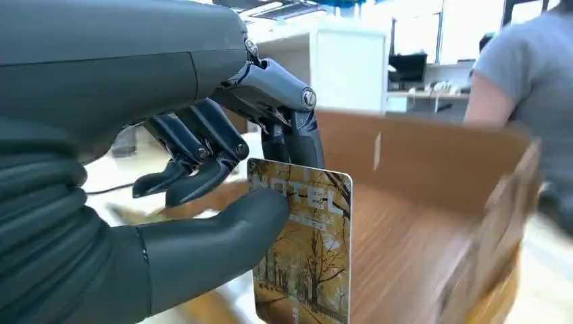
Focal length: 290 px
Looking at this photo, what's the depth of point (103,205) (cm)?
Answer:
42.9 centimetres
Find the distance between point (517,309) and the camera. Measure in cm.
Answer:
20.4 centimetres
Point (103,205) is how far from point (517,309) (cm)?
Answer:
49.7 centimetres
